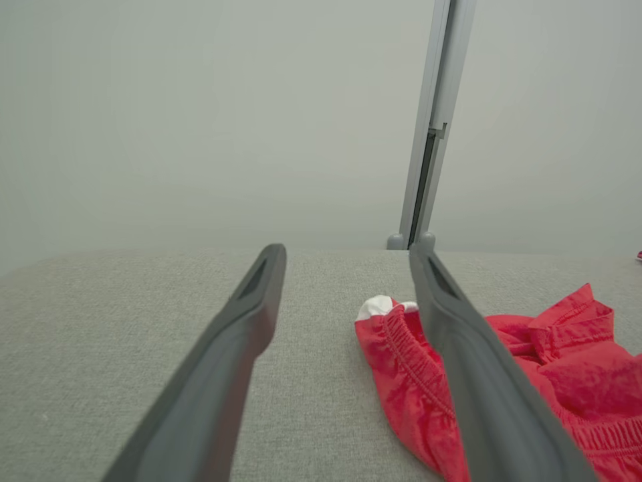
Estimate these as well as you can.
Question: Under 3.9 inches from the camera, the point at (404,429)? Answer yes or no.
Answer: No.

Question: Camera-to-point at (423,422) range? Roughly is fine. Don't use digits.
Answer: Seven inches.

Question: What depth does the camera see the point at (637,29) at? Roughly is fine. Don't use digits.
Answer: Twenty-four inches.

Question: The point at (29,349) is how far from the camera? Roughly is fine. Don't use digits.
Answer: Eleven inches.

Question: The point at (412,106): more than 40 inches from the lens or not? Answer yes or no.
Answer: No.

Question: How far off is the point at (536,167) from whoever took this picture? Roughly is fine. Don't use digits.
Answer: Twenty-nine inches.

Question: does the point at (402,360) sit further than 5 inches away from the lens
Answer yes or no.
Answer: Yes.

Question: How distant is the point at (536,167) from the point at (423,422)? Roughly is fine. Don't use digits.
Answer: Thirty-one inches.

